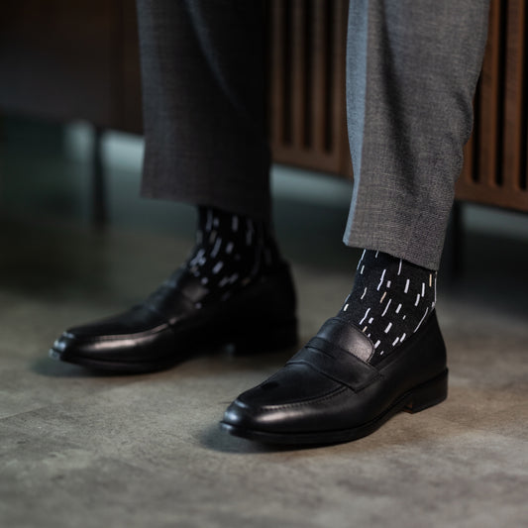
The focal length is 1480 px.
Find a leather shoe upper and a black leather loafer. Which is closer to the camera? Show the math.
Leather shoe upper: pixel (338, 382), depth ≈ 140.1 cm
Black leather loafer: pixel (186, 325), depth ≈ 162.3 cm
Comparison: 140.1 < 162.3
Closer to the camera: leather shoe upper
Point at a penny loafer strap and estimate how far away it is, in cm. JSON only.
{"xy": [336, 364], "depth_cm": 141.0}
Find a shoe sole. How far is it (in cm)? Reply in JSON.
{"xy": [161, 364], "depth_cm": 160.9}
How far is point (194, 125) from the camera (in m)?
1.649
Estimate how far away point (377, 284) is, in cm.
145.1
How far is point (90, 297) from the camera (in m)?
1.936
